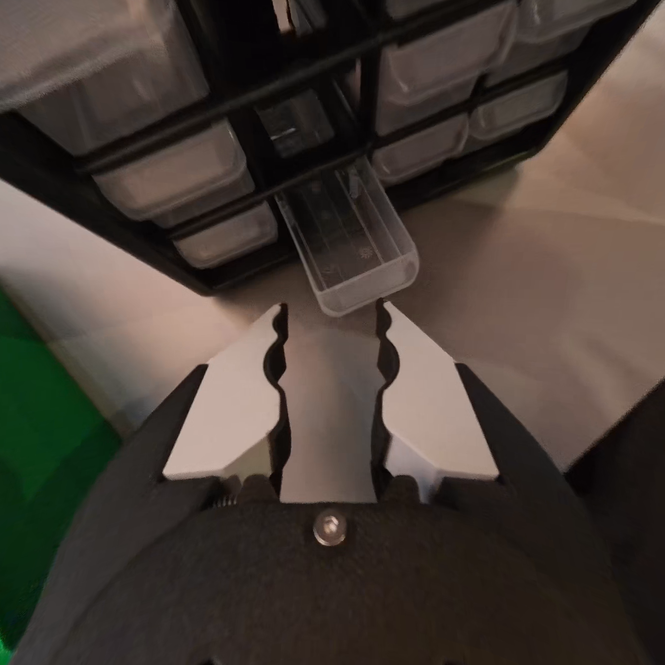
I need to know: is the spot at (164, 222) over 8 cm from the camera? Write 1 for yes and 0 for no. 1
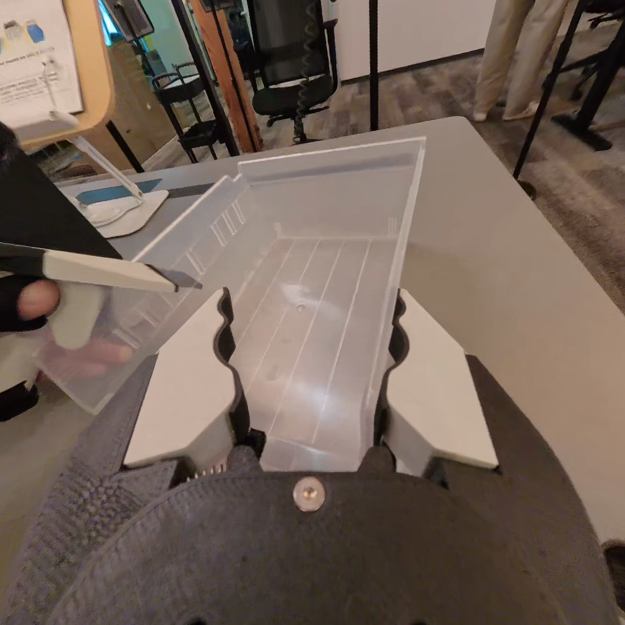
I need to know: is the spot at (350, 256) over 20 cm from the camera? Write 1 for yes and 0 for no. 1
